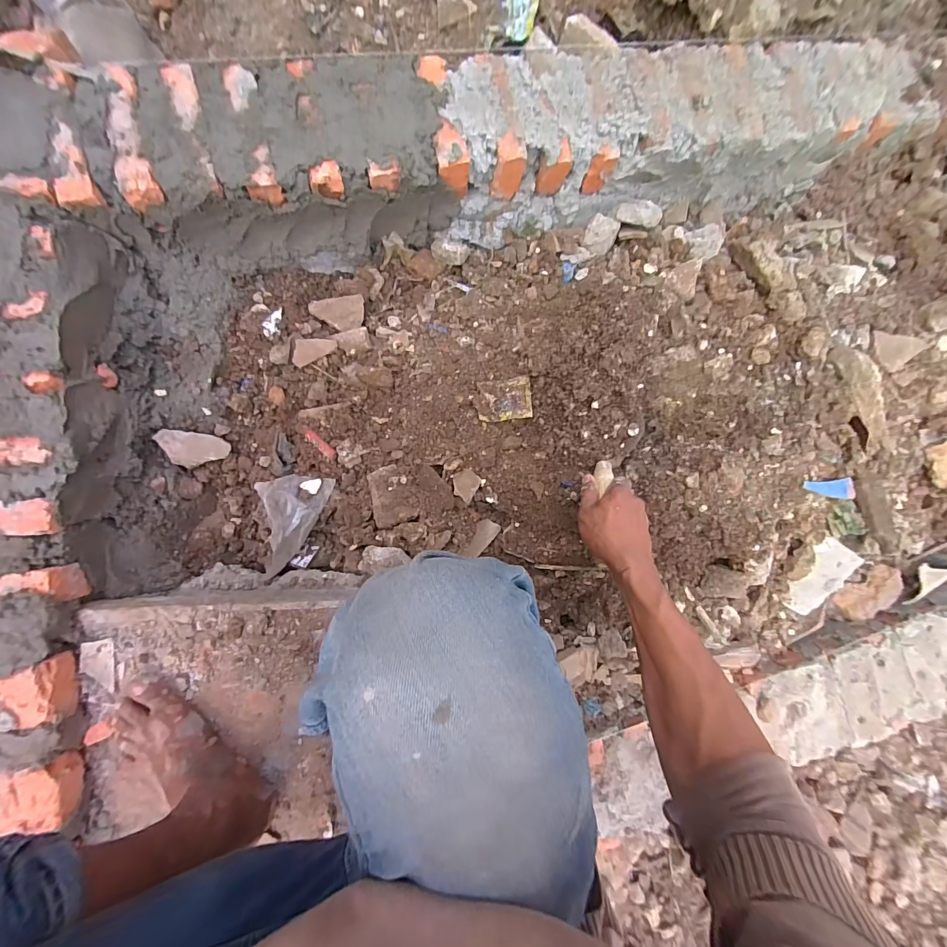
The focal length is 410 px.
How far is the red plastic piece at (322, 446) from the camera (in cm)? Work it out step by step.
Endpoints: (305, 431), (335, 458)
True size: about 6.5 cm
Apparent size = sqrt((335 - 305)^2 + (458 - 431)^2) = 40 px
Distance from the camera = focal length * true size / apparent size = 410 * 6.5 / 40 = 66.6 cm
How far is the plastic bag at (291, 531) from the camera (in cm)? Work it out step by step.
Endpoints: (277, 478), (276, 575)
True size: about 14.6 cm
Apparent size = sqrt((277 - 276)^2 + (575 - 478)^2) = 97 px
Distance from the camera = focal length * true size / apparent size = 410 * 14.6 / 97 = 61.7 cm
